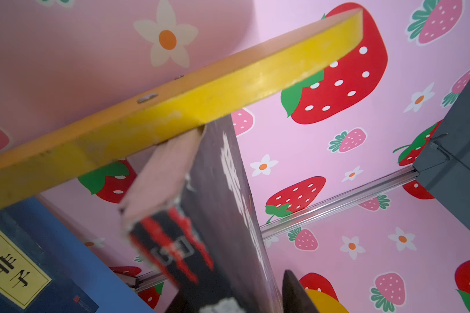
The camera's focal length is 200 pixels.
- If the gripper wants to steer clear of the book at pixel column 26, row 300, which way should it move laterally?
- right
- Is the yellow label at pixel column 12, row 267 too far for the gripper's fingertips, given they can travel 300 mm at most?
- nope
